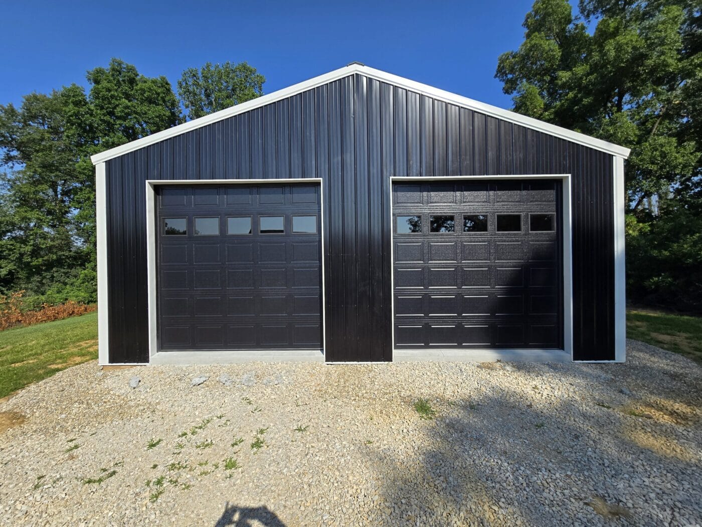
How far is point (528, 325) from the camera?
519 centimetres

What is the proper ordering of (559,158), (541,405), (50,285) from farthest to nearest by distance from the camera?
(50,285)
(559,158)
(541,405)

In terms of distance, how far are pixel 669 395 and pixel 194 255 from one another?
788cm

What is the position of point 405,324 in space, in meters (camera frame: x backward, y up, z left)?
(-5.23, -1.19, -1.06)

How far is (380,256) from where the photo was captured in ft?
16.6

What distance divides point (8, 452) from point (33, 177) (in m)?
22.6

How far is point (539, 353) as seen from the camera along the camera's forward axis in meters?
5.03

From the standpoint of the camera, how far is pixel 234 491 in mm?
2285

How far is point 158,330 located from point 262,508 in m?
4.41

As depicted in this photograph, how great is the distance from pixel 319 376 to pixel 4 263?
21.8 m

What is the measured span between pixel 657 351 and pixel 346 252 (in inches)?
253

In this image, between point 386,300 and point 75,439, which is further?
point 386,300

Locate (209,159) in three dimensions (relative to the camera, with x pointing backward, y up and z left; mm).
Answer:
(-5102, 1958, 2656)

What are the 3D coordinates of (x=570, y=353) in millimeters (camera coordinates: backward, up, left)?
(-4953, -1644, -4017)

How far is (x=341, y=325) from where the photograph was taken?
5.06 metres

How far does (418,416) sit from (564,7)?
60.6 ft

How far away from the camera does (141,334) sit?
16.5ft

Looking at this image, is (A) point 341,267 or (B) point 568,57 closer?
(A) point 341,267

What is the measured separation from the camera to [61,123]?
18281 millimetres

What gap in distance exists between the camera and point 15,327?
10602 mm

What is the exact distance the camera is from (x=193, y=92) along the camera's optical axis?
2059cm

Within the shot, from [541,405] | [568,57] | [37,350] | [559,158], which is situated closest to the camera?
[541,405]

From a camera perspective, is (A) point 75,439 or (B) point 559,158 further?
(B) point 559,158
